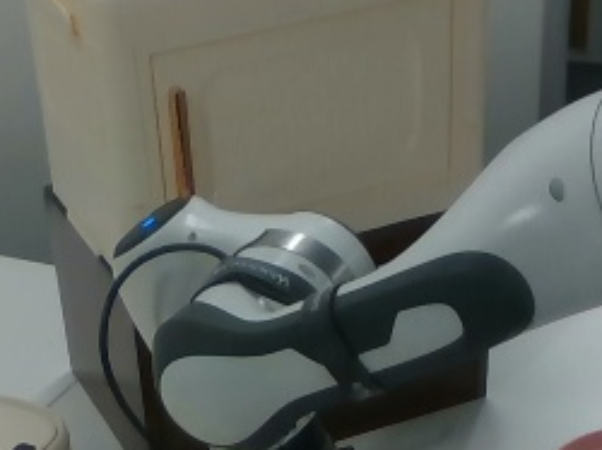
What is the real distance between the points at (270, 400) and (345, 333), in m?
0.072
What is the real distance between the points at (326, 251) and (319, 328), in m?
0.118
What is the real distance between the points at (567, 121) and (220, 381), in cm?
24.5
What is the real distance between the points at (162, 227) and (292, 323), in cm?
16.8
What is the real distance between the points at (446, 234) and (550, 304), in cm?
6.6
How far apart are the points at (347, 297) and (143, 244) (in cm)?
19.9
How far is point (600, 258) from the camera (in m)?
0.755
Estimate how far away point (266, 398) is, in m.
0.861
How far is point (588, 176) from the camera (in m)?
0.742
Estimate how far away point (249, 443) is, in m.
0.896
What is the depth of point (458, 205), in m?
0.793
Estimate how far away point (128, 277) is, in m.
0.979
